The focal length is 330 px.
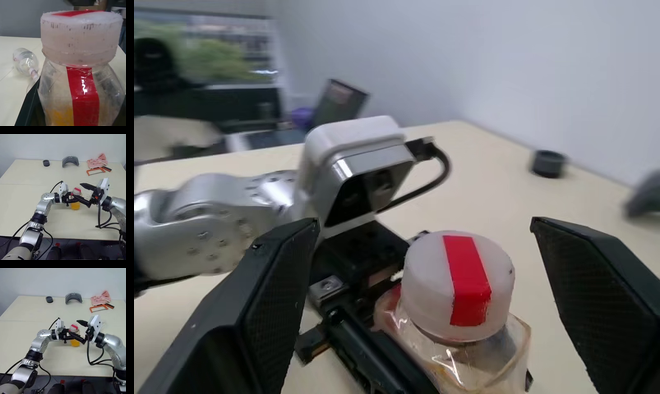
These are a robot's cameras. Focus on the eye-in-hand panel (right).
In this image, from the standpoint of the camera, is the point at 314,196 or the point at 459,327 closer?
the point at 459,327

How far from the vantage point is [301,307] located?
8.5 cm

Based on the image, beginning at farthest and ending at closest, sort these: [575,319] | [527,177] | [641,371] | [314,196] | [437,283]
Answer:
1. [527,177]
2. [314,196]
3. [437,283]
4. [575,319]
5. [641,371]

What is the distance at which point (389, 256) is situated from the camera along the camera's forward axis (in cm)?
17.2

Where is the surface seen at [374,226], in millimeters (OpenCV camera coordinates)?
(-10, 17, 189)

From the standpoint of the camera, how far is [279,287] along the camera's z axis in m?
0.072

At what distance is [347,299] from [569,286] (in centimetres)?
10.4

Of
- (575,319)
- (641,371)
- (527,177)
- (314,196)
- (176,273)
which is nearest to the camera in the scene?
(641,371)

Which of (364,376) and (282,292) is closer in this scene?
(282,292)

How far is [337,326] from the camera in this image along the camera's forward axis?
142 mm

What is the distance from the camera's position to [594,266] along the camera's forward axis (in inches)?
2.88

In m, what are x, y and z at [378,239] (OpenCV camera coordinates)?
(-0.007, 0.023, 0.181)

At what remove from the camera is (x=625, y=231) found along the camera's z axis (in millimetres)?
448

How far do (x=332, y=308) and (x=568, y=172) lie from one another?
60.7 cm

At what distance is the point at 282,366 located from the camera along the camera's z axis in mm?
73

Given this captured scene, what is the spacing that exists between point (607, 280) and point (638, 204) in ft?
1.614

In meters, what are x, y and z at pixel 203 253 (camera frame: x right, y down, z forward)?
(-0.112, 0.033, 0.192)

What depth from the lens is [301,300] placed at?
8.5cm

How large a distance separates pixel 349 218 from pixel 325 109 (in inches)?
40.32

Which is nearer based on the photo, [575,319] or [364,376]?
[575,319]

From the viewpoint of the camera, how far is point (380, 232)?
7.32 inches

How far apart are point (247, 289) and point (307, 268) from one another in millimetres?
29
